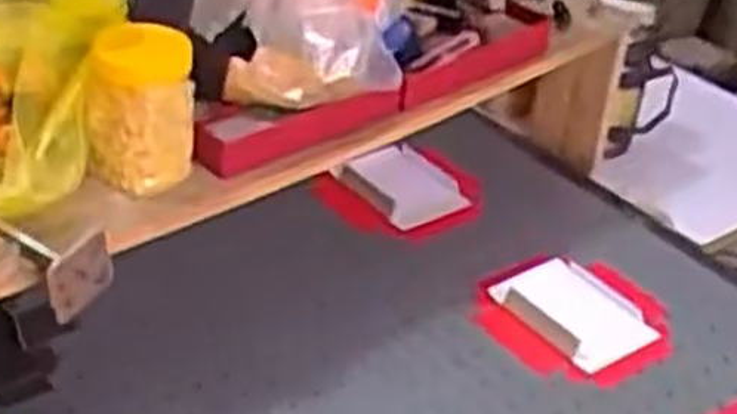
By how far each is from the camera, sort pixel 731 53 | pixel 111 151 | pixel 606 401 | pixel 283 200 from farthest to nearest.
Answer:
pixel 731 53 > pixel 283 200 > pixel 606 401 > pixel 111 151

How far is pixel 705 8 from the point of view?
106.97 inches

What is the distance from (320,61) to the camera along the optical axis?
0.943 m

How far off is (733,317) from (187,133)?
0.522m

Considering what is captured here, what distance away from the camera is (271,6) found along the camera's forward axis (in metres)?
1.029

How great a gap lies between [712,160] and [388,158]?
39.8 centimetres

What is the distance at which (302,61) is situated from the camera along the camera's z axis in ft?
3.156

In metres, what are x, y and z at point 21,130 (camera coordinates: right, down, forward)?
(-0.264, -0.058, 0.868)

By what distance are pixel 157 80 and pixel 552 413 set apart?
0.423 meters

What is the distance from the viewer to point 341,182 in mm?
1202

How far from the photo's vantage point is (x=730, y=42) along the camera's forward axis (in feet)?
9.039

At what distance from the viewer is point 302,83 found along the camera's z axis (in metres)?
0.965

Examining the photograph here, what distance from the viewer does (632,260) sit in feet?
3.743

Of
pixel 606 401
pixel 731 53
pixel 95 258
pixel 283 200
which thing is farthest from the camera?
pixel 731 53

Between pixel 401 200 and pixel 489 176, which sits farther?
pixel 489 176

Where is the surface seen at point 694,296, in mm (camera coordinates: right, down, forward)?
(297, 82, 1090)

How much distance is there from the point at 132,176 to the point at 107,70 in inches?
3.25

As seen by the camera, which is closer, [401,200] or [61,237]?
[61,237]

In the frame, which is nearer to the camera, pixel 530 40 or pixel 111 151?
pixel 111 151

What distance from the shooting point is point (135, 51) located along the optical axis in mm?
834

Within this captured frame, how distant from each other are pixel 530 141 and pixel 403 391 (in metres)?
0.471

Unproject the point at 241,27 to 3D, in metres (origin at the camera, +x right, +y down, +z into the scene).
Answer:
(-0.097, -0.138, 0.889)

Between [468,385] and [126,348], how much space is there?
0.969 ft
